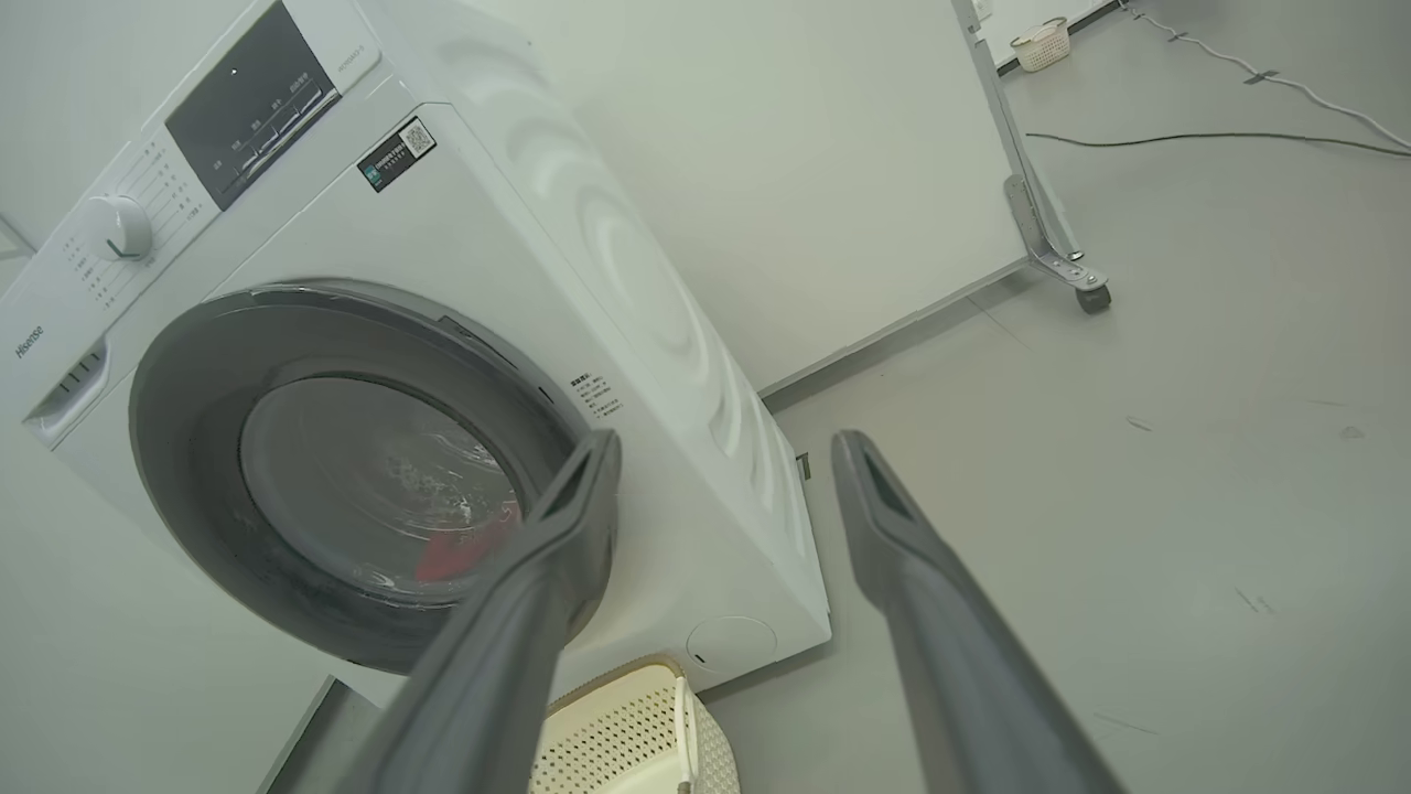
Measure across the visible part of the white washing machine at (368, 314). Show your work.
Actual size ~ 77.3 cm
Endpoints: (145, 127), (778, 659)
Apparent size = sqrt((778 - 145)**2 + (659 - 127)**2) = 827 px
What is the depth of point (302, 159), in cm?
38.4
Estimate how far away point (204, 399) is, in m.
0.468
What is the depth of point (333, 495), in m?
0.619
